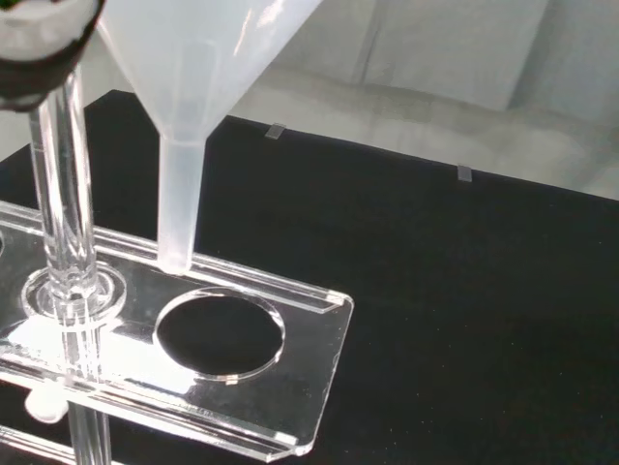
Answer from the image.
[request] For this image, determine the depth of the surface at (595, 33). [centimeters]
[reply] about 89.9cm
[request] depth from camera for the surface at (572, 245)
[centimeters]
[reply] about 65.8cm
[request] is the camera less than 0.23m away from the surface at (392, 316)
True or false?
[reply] false
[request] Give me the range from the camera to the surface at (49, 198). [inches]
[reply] about 7.5in
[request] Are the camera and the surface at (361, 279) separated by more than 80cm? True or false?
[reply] false
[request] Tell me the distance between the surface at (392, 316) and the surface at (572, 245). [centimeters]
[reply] about 26.6cm
